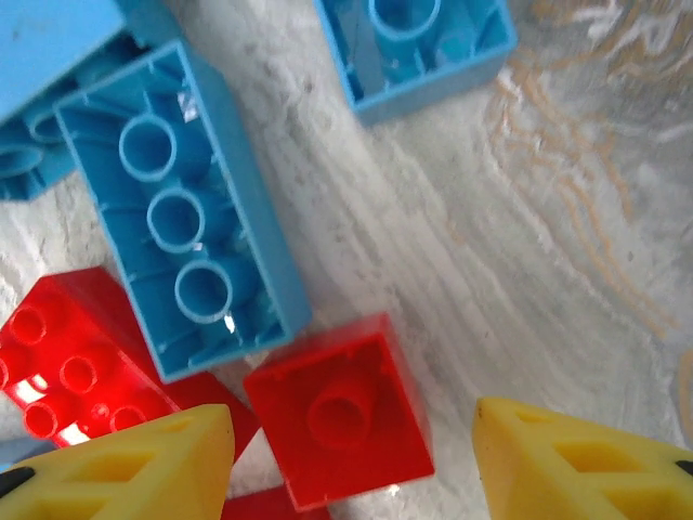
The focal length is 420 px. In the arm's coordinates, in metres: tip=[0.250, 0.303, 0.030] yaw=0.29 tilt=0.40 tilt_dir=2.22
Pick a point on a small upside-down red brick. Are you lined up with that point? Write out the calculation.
Small upside-down red brick: at (338, 412)
Spot straight below the gripper: (352, 420)
Gap right in the picture ≈ -0.003 m
Gap up in the picture ≈ 0.004 m
Picture right, in the arm's axes = (cos(yaw), sin(yaw)) = (cos(0.29), sin(0.29)) = (0.958, 0.286)
Picture up, in the arm's axes = (-sin(yaw), cos(yaw)) = (-0.286, 0.958)
Move = gap right × picture right + gap up × picture up = -0.003 × (0.958, 0.286) + 0.004 × (-0.286, 0.958) = (-0.004, 0.003) m
Goal = tip + move = (0.250, 0.303) + (-0.004, 0.003) = (0.246, 0.306) m
Distance to move = √((-0.004)² + 0.003²) = 0.005 m
Lined up (within 0.02 m)? 0.005 < 0.02, so yes
